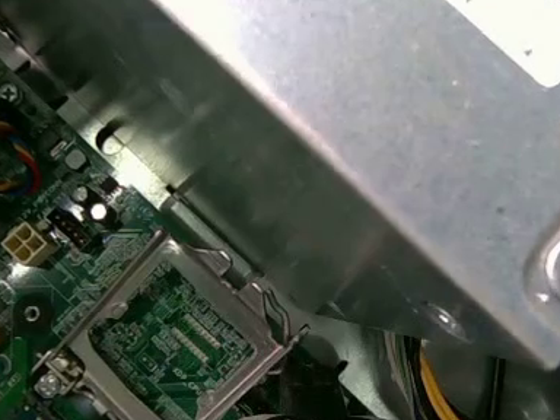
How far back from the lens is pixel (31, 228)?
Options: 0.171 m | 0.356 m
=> 0.171 m
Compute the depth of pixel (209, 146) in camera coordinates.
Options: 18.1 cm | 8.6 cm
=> 8.6 cm
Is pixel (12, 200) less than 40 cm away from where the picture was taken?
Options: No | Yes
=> Yes
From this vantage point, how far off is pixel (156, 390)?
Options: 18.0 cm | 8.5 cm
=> 18.0 cm
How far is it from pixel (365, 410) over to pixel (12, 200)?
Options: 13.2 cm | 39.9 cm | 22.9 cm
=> 13.2 cm
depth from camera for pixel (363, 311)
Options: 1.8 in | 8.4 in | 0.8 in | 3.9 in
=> 3.9 in
